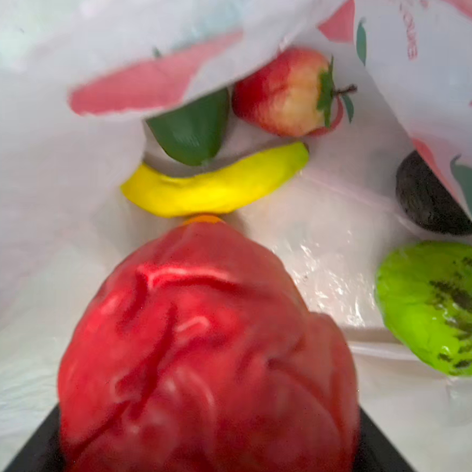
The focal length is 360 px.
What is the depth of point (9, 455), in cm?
32.1
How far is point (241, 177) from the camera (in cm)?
25.6
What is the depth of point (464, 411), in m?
0.236
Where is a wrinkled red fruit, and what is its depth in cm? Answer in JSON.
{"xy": [207, 378], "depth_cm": 6.8}
